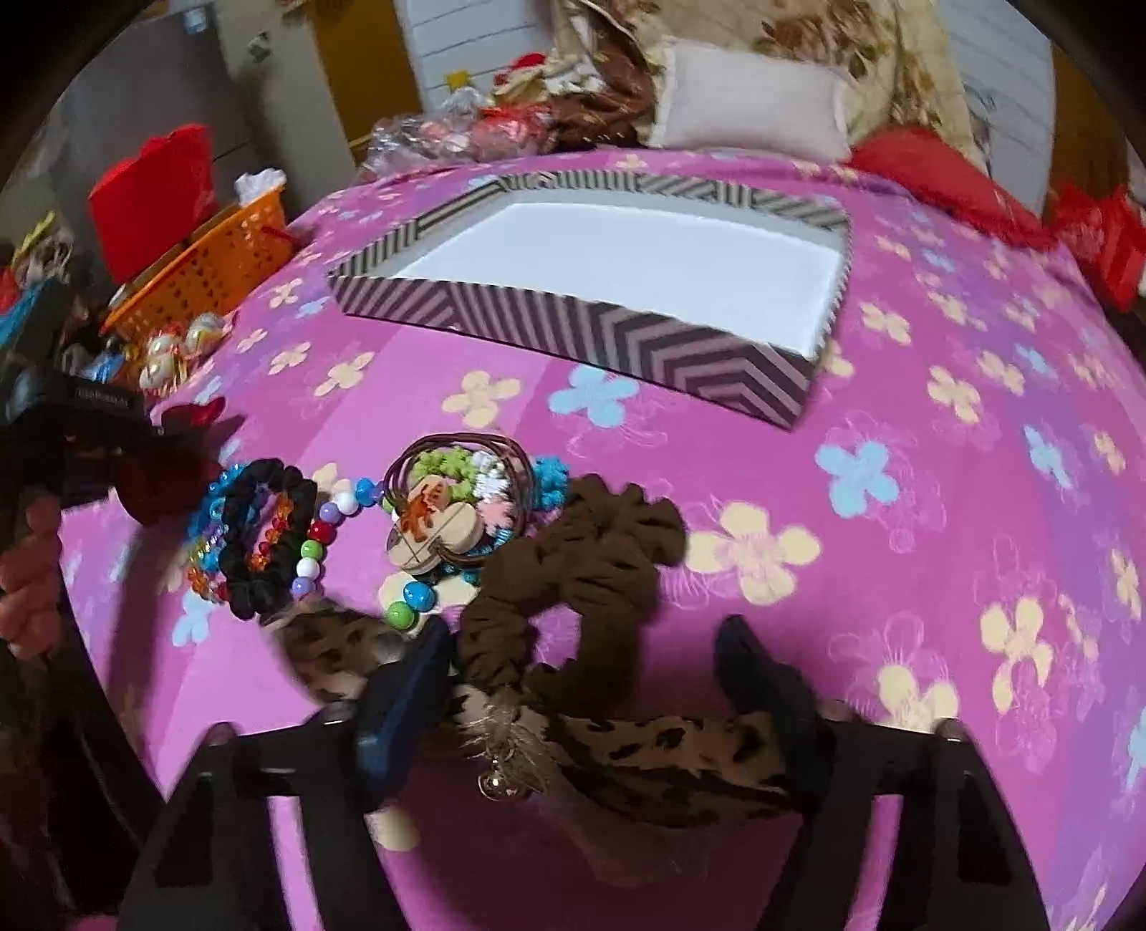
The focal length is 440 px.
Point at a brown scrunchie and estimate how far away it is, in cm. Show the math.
Location: (594, 561)
Edges: (488, 559), (645, 622)
Apparent span = sqrt((645 - 488)^2 + (622 - 559)^2) = 169 px
Actual span: about 5.0 cm
Distance = focal length * actual span / apparent span = 440 * 5.0 / 169 = 13.0 cm
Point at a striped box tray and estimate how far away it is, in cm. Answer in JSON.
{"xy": [538, 260], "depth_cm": 27.6}
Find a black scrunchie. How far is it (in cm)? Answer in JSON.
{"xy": [252, 593], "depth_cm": 13.5}
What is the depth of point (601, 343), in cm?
18.1
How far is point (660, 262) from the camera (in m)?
0.252
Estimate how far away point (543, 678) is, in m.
0.113
